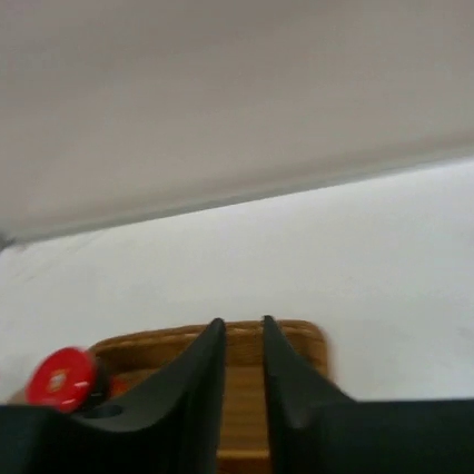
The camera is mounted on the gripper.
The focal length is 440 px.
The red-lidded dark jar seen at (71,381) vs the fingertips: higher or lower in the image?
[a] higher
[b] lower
b
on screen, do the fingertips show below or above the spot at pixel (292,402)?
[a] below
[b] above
b
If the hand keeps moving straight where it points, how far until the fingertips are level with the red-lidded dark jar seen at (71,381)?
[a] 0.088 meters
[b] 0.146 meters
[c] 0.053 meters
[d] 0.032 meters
a
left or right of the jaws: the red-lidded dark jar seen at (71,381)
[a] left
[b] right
a
